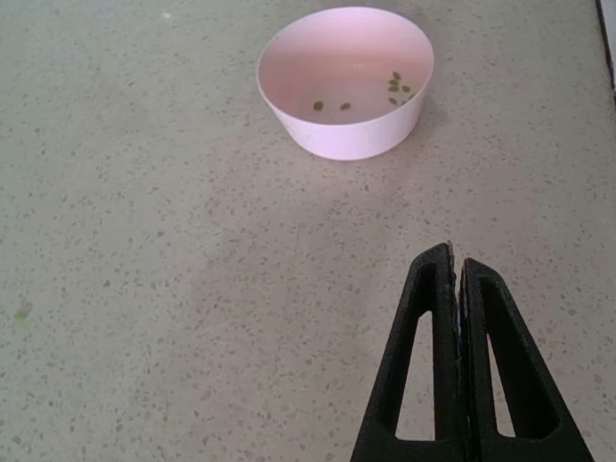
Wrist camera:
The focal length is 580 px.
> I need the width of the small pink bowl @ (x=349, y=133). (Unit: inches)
Maybe 4.8 in.
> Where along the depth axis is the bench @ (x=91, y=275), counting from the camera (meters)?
0.376 m from the camera.
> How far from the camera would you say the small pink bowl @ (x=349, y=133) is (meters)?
0.377 m or so.
